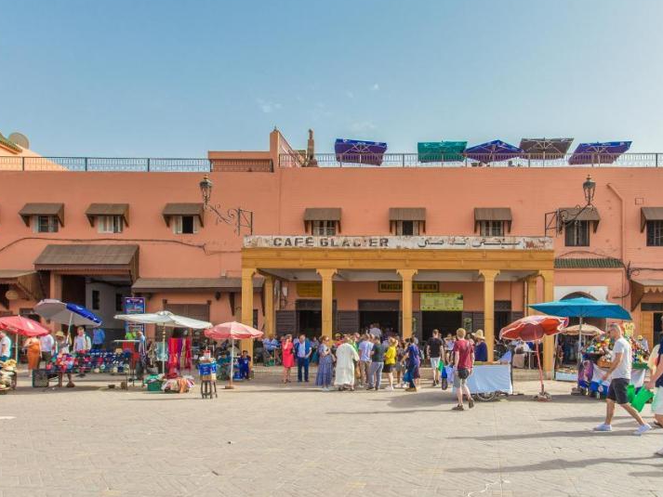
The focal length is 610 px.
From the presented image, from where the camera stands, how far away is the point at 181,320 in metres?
17.1

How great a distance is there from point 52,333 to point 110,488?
65.3 feet

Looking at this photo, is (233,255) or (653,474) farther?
(233,255)

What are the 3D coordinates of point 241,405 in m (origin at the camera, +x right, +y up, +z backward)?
(-1.90, -3.41, -13.44)

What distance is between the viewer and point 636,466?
22.3 feet

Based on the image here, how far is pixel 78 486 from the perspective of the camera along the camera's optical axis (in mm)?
6735

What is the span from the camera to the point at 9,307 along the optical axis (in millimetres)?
27257

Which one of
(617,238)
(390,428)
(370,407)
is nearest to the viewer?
(390,428)

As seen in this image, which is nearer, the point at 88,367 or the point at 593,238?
the point at 88,367

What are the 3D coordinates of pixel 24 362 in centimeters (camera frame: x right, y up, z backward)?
(-1161, -443, -2490)

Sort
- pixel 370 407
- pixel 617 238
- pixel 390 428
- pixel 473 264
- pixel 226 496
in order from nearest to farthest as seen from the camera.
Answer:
pixel 226 496 < pixel 390 428 < pixel 370 407 < pixel 473 264 < pixel 617 238

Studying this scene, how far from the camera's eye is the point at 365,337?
692 inches

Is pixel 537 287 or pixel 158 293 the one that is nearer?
pixel 537 287

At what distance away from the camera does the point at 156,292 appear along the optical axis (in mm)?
27095

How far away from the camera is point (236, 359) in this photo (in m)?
19.0

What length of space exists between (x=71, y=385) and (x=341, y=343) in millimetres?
7286

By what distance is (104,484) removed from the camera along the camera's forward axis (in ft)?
22.2

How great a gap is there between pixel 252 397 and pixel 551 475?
9.68 m

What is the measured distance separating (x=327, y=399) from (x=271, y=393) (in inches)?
87.6

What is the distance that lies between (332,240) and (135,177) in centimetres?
1174

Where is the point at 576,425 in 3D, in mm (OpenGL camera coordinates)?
(4140, -2998, -9832)

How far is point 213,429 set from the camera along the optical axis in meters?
10.2

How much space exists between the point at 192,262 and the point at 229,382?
10526 millimetres
